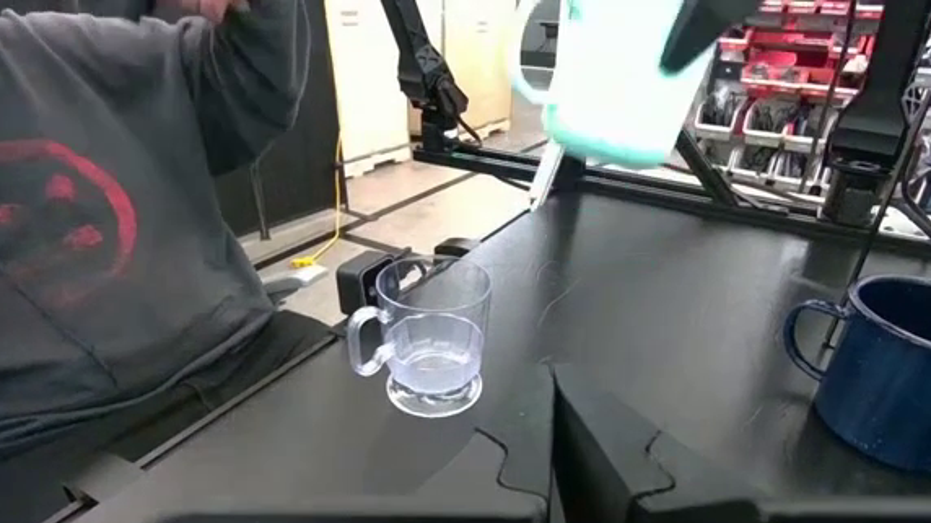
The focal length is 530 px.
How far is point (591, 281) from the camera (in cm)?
52.3
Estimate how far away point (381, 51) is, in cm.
310.2
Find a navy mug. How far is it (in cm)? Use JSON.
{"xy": [917, 367], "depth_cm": 29.1}
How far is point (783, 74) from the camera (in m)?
1.949
